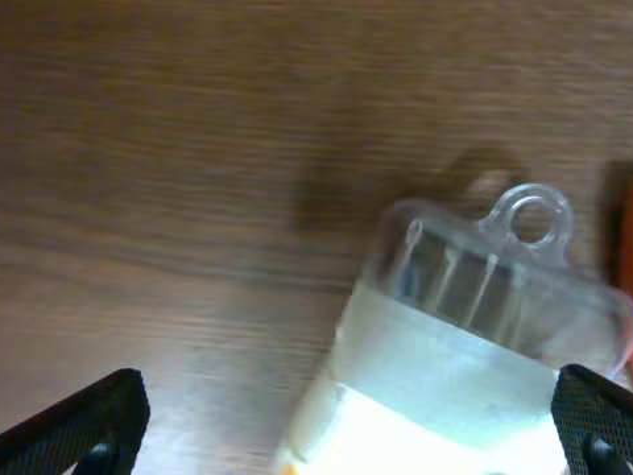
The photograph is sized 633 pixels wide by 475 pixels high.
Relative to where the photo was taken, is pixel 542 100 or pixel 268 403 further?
pixel 268 403

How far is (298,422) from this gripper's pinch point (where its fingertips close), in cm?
5.6

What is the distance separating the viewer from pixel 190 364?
148 millimetres

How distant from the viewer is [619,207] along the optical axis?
11.1 cm

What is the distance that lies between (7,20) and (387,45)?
117 mm

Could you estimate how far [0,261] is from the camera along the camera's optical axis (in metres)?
0.156

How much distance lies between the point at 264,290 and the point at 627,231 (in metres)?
0.106

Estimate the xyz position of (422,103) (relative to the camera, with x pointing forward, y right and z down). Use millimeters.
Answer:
(118, 30, -38)

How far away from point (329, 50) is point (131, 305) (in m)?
0.104

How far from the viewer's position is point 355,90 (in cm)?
12.1

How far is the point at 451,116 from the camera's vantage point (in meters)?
0.117

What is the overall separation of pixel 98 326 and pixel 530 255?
0.142 m

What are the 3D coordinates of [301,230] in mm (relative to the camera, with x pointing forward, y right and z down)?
(132, -4, -2)

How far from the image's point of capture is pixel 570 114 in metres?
0.110

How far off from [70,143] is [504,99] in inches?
5.23

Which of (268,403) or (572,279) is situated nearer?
(572,279)

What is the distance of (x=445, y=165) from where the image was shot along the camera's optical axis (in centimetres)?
11.9

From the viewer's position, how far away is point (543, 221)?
116 millimetres

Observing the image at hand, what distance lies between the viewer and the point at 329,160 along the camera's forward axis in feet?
0.413

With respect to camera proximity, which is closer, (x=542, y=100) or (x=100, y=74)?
(x=542, y=100)

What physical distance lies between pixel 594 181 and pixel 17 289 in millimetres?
189

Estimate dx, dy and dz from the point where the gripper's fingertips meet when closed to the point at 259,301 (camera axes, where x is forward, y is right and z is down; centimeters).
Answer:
(4.4, -2.5, -1.3)

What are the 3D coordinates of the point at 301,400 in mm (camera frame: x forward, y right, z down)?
(143, -5, 54)

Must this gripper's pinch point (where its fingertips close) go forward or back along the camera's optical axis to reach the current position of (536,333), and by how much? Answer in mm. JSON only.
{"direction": "forward", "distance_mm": 18}

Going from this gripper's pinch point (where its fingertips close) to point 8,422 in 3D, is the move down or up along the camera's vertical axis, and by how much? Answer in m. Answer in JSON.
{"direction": "down", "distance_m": 0.035}
